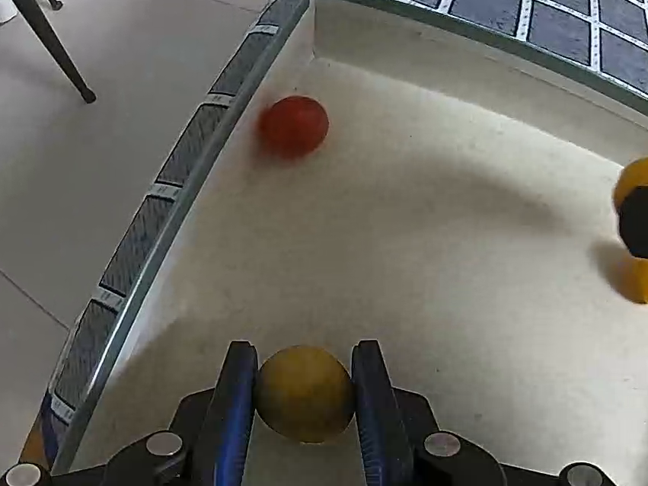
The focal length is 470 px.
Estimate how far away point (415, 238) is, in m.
0.147
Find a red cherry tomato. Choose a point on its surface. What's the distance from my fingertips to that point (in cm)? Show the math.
Where the fingertips would meet: pixel (304, 356), depth: about 13.1 cm
Red cherry tomato: pixel (293, 127), depth: about 14.7 cm
Forward = object depth - fingertip depth = 14.7 - 13.1 = 1.6 cm
Right of the fingertips: about -0.3 cm
Down from the fingertips: about -6.9 cm
Straight-line distance = sqrt(forward^2 + right^2 + down^2) = sqrt(1.6^2 + (-0.3)^2 + (-6.9)^2) = 7.1 cm
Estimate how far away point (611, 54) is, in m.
0.184
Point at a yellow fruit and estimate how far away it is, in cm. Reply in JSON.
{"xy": [301, 388], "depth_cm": 10.4}
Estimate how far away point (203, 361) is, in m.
0.133
